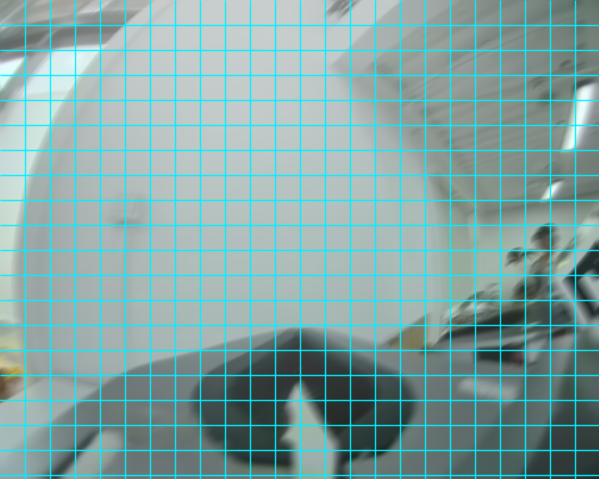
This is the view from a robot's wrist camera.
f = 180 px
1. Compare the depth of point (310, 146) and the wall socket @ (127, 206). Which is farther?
Checking point (310, 146) against the wall socket @ (127, 206), the farther from the camera turns out to be point (310, 146).
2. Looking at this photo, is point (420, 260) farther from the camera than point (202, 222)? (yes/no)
yes
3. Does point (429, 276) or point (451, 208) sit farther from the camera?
Checking point (429, 276) against point (451, 208), the farther from the camera turns out to be point (451, 208).
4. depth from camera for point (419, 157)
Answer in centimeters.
The z-distance from the camera to point (419, 157) is 140.4 cm.
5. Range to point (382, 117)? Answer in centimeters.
In this image, the depth of point (382, 117) is roughly 112.6 cm.
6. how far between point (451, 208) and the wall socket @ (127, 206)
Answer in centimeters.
The vector from point (451, 208) to the wall socket @ (127, 206) has a length of 341.2 cm.
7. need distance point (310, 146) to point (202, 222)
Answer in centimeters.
The 3D distance between point (310, 146) and point (202, 222) comes to 54.0 cm.
